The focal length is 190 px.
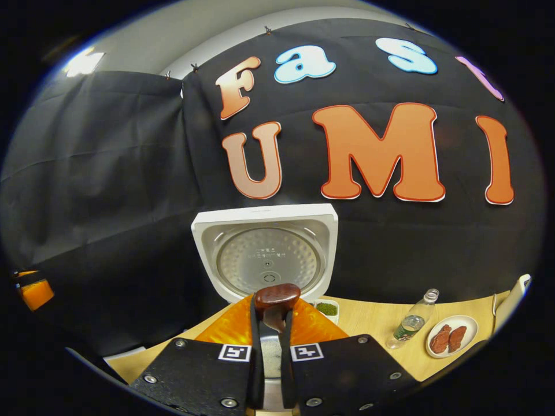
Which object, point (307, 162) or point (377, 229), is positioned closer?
point (377, 229)

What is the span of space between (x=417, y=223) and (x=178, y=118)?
3.965ft

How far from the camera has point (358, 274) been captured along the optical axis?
0.568 metres

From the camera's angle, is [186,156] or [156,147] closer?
[156,147]

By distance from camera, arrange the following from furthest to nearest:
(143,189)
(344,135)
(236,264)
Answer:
(143,189), (344,135), (236,264)

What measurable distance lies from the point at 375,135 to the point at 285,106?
0.323 meters

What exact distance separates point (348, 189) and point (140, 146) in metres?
0.888

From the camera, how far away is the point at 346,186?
0.537 meters

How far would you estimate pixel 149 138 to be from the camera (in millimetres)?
669

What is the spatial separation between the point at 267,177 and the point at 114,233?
0.665 m

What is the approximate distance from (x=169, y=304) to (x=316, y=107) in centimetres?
111.1

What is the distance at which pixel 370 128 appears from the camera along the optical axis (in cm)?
45.3

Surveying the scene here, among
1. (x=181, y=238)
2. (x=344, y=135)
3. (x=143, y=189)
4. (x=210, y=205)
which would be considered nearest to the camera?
(x=344, y=135)

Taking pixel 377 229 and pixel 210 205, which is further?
pixel 210 205

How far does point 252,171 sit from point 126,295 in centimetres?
80.9

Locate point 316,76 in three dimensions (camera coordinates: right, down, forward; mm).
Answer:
(142, -513, 471)

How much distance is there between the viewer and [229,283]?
0.314 m

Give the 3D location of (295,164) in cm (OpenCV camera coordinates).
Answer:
(6.2, -16.6, 60.1)

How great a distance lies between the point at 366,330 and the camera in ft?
1.202

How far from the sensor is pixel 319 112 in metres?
0.508

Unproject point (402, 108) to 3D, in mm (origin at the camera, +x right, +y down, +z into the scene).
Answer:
(377, -335, 376)

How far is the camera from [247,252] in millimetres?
310

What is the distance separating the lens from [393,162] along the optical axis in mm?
445
